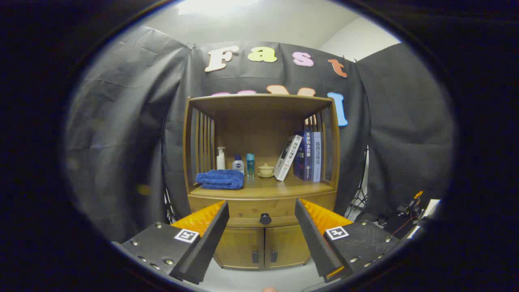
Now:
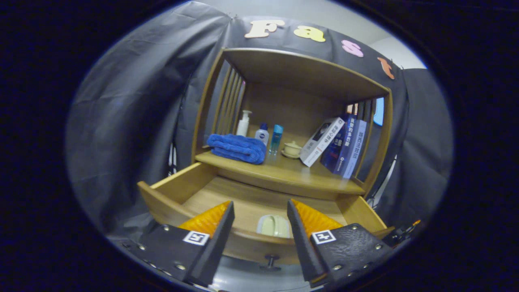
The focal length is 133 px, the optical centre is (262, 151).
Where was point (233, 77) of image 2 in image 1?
[203, 120]
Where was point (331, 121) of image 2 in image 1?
[292, 139]
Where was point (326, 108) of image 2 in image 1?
[288, 127]
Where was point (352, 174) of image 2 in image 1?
[320, 177]
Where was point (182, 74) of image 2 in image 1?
[157, 118]
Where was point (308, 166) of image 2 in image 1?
[281, 180]
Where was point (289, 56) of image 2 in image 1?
[240, 98]
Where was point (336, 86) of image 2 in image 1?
[287, 109]
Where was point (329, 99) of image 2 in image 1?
[286, 119]
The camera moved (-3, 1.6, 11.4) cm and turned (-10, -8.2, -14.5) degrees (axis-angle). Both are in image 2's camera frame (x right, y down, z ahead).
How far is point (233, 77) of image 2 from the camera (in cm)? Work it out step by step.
In image 1: (203, 120)
Lens distortion: too large to triangulate
Depth by eye ≈ 42.2 cm
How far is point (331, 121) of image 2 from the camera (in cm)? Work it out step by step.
In image 1: (292, 139)
Lens distortion: too large to triangulate
Depth by eye ≈ 49.7 cm
